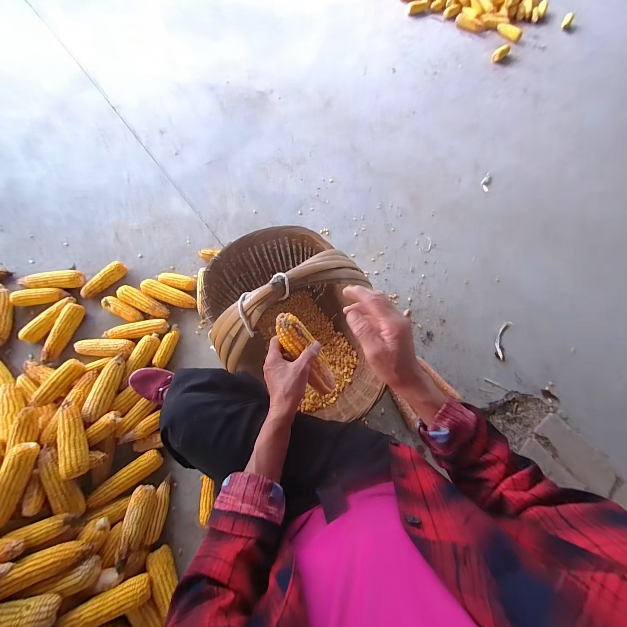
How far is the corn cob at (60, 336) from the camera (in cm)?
81.9
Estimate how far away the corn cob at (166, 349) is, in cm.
85.8
